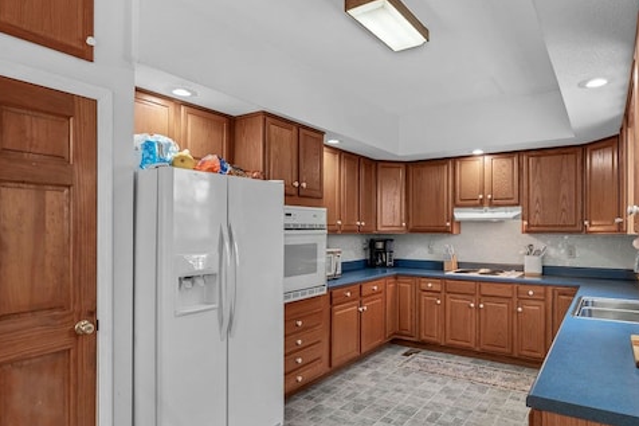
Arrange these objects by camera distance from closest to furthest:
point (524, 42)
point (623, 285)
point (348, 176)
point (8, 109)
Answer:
point (8, 109) < point (524, 42) < point (623, 285) < point (348, 176)

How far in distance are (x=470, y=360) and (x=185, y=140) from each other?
3.34m

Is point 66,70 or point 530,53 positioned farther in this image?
point 530,53

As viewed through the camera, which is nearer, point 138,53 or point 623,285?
point 138,53

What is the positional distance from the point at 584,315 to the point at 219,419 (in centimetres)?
228

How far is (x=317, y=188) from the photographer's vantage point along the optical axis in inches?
142

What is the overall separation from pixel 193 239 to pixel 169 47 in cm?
108

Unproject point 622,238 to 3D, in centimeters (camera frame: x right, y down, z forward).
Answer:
(307, 26, 387)

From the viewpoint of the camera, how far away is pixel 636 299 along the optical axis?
2.69 meters

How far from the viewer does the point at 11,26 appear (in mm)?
1851

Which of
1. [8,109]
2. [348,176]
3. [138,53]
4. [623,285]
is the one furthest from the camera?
[348,176]

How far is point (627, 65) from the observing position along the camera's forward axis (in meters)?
1.99

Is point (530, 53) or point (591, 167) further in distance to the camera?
point (591, 167)

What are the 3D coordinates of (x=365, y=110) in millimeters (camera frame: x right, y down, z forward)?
(471, -993, 4063)

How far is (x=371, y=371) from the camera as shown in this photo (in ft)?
12.3

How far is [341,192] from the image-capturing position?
425 centimetres

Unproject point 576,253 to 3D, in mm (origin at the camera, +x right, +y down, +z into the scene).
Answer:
(2727, 427, 4071)

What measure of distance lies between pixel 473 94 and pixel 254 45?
6.96 feet

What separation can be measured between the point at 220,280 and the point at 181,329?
32 centimetres

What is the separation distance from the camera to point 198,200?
2219 mm

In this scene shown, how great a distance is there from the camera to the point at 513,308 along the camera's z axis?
12.4 feet

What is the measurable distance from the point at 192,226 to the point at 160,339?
1.92ft

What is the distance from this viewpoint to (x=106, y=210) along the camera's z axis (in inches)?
82.0
